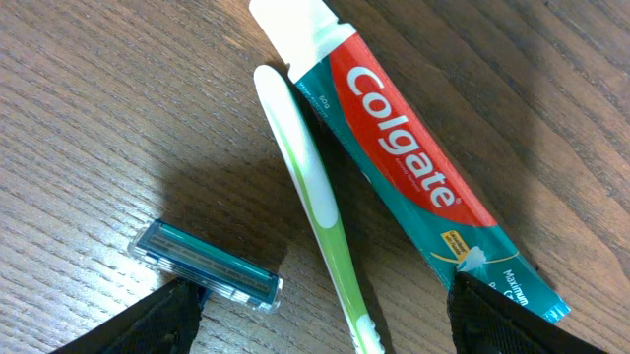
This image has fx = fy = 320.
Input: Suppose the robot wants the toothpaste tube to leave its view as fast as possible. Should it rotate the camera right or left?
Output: left
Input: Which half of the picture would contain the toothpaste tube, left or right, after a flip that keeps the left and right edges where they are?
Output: right
